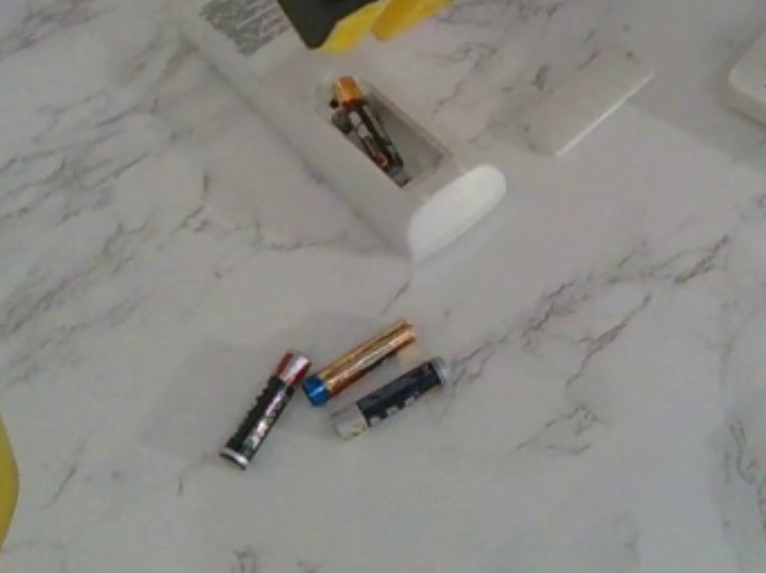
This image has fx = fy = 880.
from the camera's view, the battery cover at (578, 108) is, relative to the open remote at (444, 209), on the right.
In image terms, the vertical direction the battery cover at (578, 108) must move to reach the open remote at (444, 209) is down.
